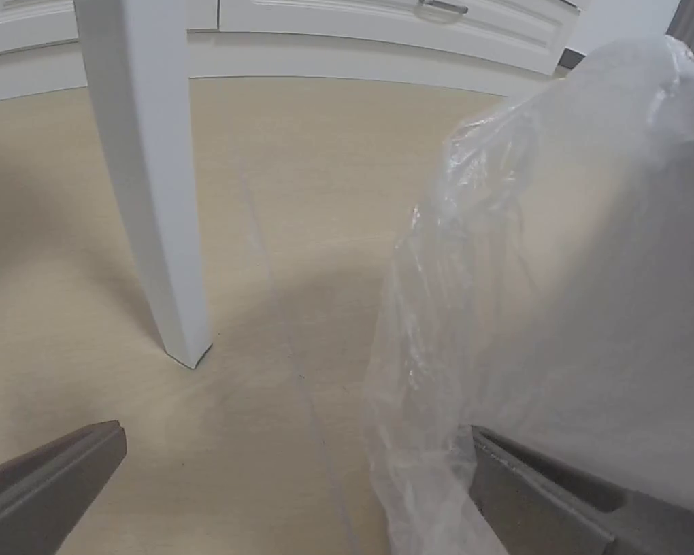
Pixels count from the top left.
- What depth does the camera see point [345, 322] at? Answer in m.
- About 0.284 meters.
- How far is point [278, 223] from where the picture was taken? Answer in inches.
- About 13.2 inches.
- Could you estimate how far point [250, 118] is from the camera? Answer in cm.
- About 45.5 centimeters.
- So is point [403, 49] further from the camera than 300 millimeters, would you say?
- Yep.
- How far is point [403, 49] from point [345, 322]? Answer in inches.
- About 23.0 inches.
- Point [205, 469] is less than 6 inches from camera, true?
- Nope.
